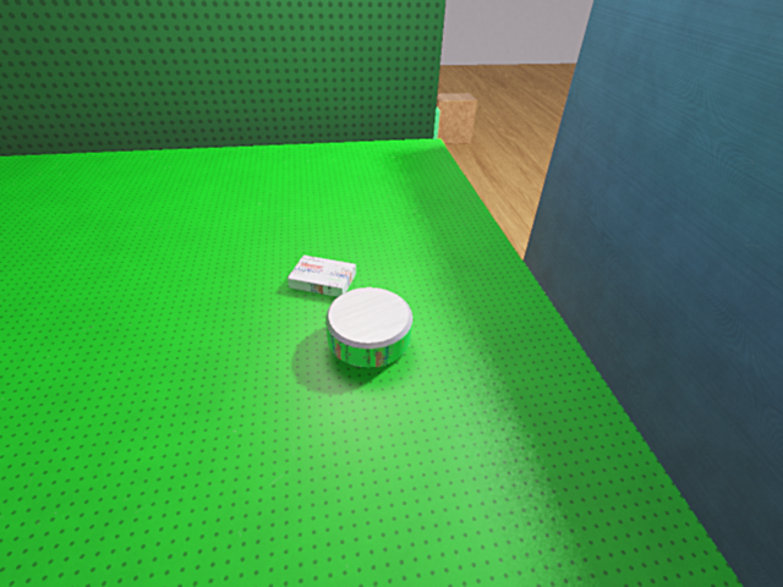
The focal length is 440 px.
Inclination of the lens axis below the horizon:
40 deg
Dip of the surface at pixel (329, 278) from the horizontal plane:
1 deg
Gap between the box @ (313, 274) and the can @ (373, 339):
2.7 cm
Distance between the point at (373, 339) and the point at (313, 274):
14.1 cm
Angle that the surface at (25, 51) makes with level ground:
90 deg
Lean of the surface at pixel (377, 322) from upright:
90 deg
